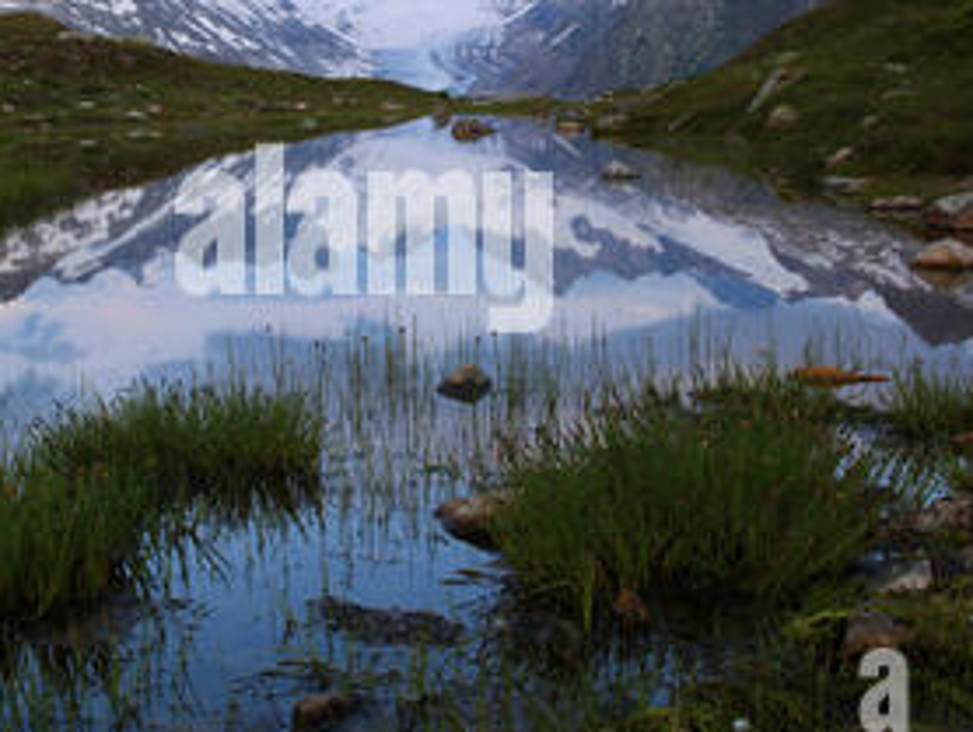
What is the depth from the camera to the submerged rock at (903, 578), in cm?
633.4
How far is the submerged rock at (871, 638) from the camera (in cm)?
563.3
